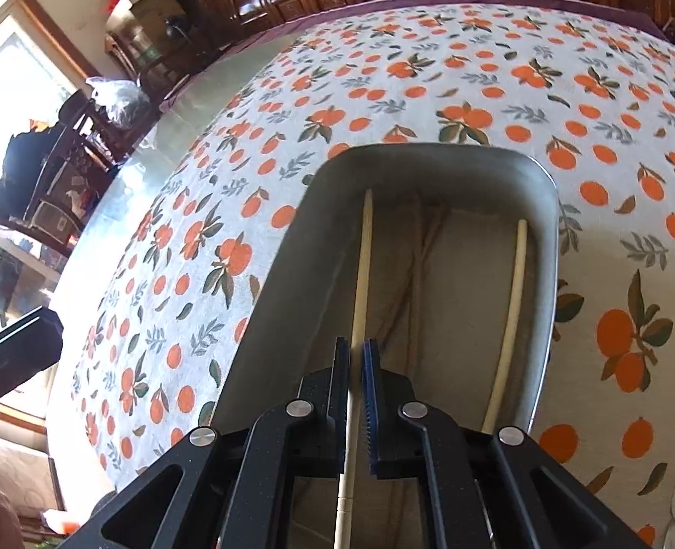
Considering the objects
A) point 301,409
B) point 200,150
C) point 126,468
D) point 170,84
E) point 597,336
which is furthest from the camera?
point 170,84

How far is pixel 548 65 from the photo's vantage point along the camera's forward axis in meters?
0.208

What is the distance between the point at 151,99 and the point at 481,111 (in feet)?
5.584

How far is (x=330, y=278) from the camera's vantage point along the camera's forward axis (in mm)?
190

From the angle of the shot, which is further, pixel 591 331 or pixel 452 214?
pixel 452 214

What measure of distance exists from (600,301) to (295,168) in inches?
10.05

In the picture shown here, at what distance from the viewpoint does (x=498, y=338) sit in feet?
0.453

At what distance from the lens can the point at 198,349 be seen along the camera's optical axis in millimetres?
218

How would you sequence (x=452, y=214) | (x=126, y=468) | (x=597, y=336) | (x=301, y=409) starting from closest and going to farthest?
(x=301, y=409) → (x=597, y=336) → (x=452, y=214) → (x=126, y=468)

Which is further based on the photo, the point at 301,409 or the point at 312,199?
the point at 312,199

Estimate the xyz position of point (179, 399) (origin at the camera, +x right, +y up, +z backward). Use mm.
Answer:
(-124, -96, -205)

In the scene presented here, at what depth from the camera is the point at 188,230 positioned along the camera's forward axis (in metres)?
0.297

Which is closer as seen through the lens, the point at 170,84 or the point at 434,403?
the point at 434,403

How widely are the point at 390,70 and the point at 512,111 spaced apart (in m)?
0.157

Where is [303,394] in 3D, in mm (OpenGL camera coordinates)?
(-11, -37, -91)

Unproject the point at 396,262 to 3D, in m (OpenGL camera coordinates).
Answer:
(0.035, 0.007, -0.181)

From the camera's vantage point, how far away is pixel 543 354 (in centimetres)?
8.9

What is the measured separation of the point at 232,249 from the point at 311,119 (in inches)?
6.35

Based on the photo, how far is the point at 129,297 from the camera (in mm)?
300

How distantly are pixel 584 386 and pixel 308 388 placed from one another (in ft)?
0.433

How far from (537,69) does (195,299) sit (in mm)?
392

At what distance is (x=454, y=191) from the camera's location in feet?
0.536

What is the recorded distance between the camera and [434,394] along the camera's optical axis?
140mm
